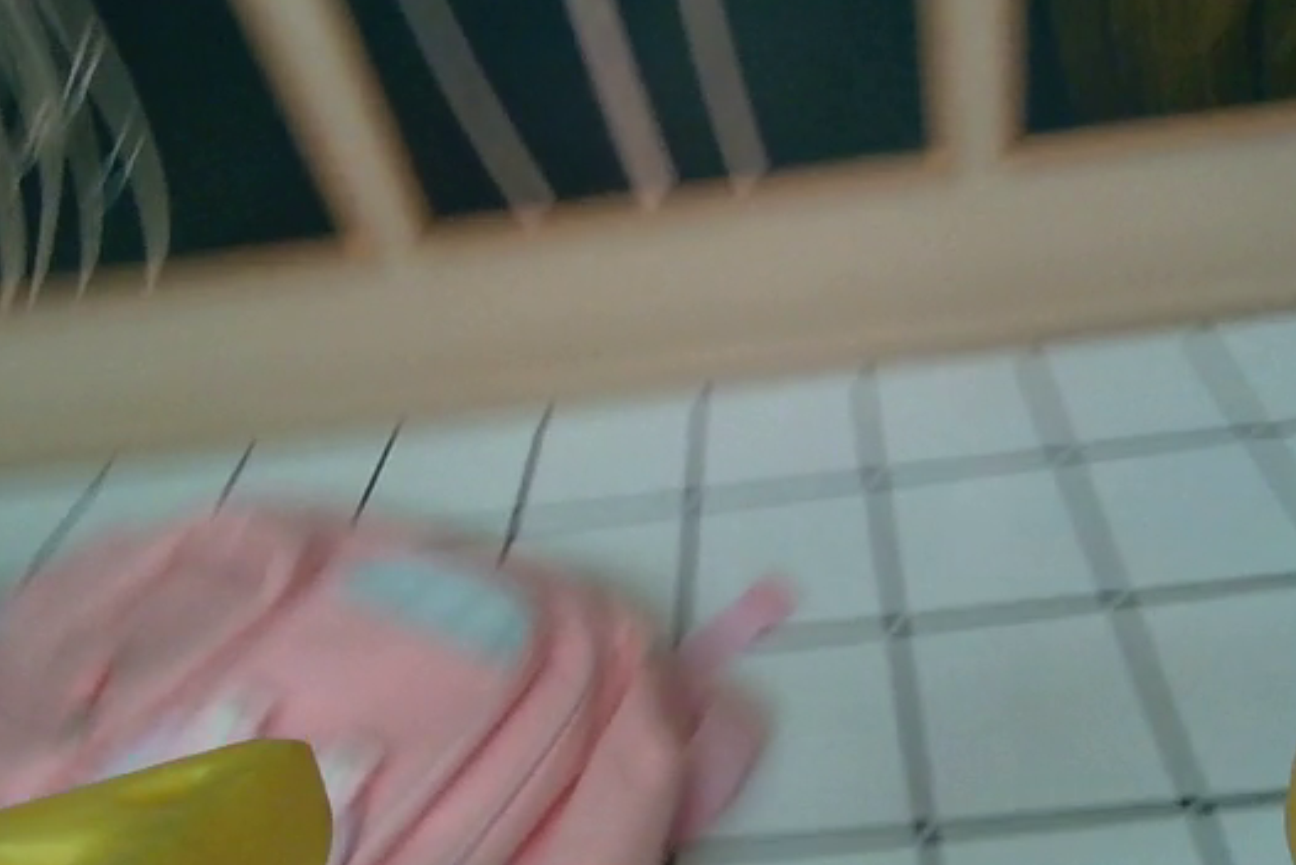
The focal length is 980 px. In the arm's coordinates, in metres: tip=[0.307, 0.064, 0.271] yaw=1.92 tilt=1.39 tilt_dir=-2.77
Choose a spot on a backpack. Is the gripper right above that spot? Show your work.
Backpack: at (518, 752)
Going straight down, the gripper lands: below the image
Gap right in the image ≈ -0.128 m
Gap up in the image ≈ 0.156 m
Image right, in the arm's axes = (cos(yaw), sin(yaw)) = (cos(1.92), sin(1.92)) = (-0.342, 0.940)
Image up, in the arm's axes = (-sin(yaw), cos(yaw)) = (-0.940, -0.342)
Move = gap right × image right + gap up × image up = -0.128 × (-0.342, 0.940) + 0.156 × (-0.940, -0.342) = (-0.103, -0.174) m
Target = tip + move = (0.307, 0.064) + (-0.103, -0.174) = (0.204, -0.110) m
Distance to move = √((-0.103)² + (-0.174)²) = 0.202 m
Lined up (within 0.02 m)? 0.202 ≥ 0.02, so no
